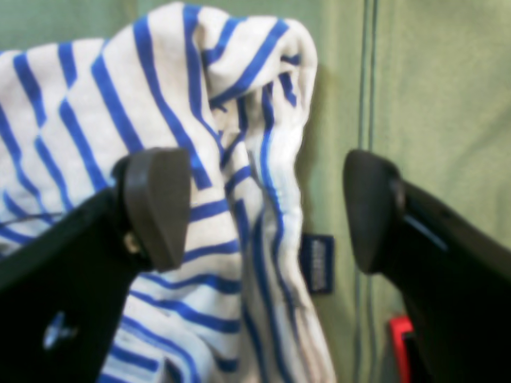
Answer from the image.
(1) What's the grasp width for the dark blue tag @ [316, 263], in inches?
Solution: 0.7
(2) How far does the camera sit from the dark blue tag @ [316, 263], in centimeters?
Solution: 15.4
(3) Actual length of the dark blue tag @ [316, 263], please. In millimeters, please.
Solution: 31
